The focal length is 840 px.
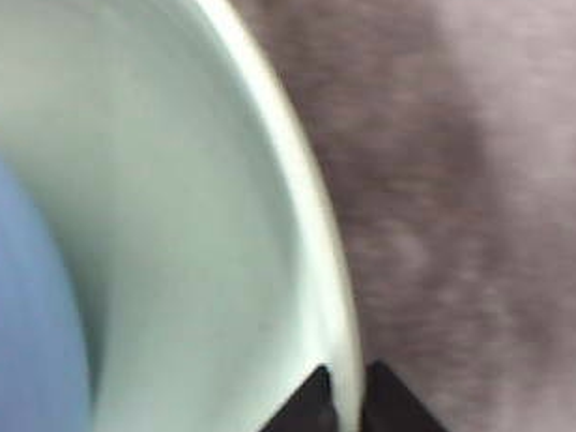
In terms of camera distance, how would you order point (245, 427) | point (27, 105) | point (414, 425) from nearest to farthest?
point (414, 425) → point (245, 427) → point (27, 105)

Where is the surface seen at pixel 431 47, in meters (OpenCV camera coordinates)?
(0.023, -0.028, 0.136)

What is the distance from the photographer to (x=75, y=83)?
16.4 cm

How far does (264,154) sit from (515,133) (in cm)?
4.2

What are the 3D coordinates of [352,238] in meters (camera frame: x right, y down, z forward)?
(0.011, 0.004, 0.143)

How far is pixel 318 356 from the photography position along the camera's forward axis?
137 millimetres

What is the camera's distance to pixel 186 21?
14.7cm

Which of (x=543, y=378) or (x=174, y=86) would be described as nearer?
(x=543, y=378)

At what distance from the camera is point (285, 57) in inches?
5.83

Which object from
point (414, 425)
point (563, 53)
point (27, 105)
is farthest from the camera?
point (27, 105)

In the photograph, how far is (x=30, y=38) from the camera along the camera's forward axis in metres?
0.167

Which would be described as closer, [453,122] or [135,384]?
[453,122]

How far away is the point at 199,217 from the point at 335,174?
0.088ft

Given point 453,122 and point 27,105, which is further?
point 27,105

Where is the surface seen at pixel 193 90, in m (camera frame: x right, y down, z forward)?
(-0.017, -0.022, 0.151)

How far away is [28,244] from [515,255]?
0.079m

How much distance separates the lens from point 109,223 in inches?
6.49

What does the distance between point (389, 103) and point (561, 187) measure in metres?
0.031

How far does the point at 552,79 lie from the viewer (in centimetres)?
12.8

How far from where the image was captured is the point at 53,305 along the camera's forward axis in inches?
5.63

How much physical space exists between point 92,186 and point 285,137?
48 millimetres

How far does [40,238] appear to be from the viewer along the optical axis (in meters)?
0.150
